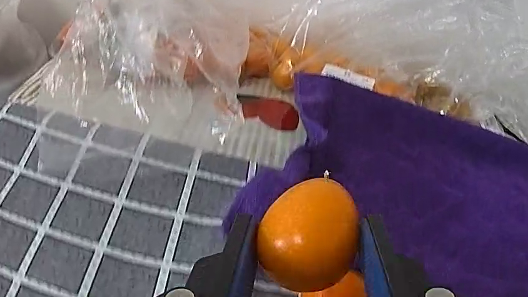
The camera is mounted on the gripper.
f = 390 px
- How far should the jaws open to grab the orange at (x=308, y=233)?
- 2.9 cm
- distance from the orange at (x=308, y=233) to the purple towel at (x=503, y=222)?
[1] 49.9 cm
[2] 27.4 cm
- 2
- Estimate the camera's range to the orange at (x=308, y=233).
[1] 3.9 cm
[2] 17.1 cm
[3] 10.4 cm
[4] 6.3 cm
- 3
